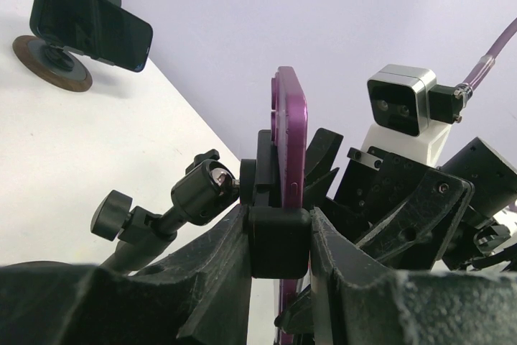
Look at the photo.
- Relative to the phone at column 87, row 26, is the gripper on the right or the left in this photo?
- Right
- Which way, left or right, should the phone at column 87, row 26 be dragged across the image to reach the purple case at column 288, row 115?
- Right
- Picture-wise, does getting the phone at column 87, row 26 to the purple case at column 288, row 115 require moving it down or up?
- Down
